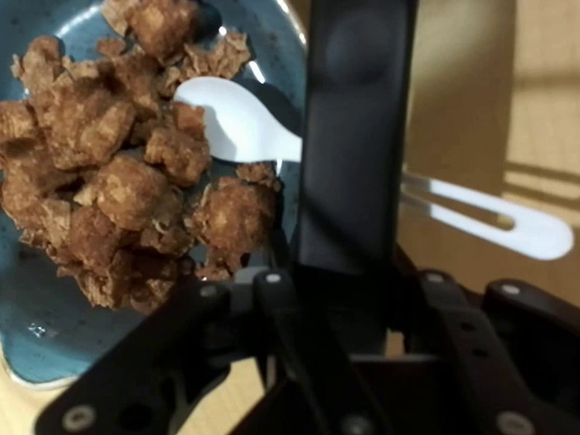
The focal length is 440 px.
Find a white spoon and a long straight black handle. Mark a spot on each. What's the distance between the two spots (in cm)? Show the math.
White spoon: pixel (249, 138), depth ≈ 18.1 cm
Long straight black handle: pixel (361, 29), depth ≈ 12.6 cm
Gap in the image plane ≈ 3.8 cm
Depth gap = 18.1 - 12.6 = 5.5 cm
Total distance = √(gap in the image plane² + depth gap²) = √(3.8² + 5.5²) = 6.7 cm
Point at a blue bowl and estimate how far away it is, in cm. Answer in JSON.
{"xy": [55, 333], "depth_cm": 21.7}
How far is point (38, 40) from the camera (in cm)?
19.6
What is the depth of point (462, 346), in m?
0.092
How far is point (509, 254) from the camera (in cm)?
18.1
